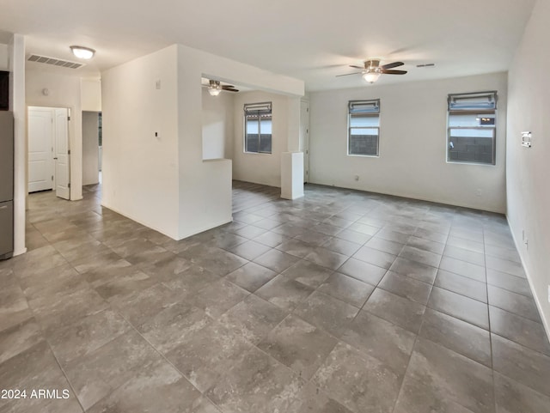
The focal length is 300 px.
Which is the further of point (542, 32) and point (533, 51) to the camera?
point (533, 51)

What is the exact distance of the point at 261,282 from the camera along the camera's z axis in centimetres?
307

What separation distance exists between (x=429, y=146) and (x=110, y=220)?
6.66m

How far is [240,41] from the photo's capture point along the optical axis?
380 cm

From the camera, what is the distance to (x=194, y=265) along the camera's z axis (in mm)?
3424

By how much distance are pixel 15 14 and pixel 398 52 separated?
4.62 meters

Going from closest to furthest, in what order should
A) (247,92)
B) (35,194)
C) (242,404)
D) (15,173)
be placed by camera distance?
(242,404) → (15,173) → (35,194) → (247,92)

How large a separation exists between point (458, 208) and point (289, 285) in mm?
4973

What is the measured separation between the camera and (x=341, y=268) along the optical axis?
11.1 feet

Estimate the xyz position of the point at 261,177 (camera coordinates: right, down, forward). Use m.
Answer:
(-0.41, -0.89, 9.10)

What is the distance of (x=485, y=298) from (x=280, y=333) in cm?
199

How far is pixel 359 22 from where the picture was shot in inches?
127

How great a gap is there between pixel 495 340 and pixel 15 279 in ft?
14.3

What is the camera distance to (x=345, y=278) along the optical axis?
10.3ft

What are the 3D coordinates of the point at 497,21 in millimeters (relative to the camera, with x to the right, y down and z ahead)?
(2376, -1985, 3201)

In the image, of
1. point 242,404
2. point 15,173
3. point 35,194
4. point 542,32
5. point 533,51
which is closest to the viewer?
point 242,404

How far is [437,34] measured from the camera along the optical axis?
3605 millimetres

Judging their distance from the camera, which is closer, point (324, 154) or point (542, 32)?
point (542, 32)

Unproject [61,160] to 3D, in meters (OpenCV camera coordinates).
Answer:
(-4.87, -1.04, 6.82)

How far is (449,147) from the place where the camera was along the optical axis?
6.45 m

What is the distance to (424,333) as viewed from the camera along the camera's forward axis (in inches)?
89.5

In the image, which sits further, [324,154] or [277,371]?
[324,154]

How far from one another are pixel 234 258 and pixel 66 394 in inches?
82.2
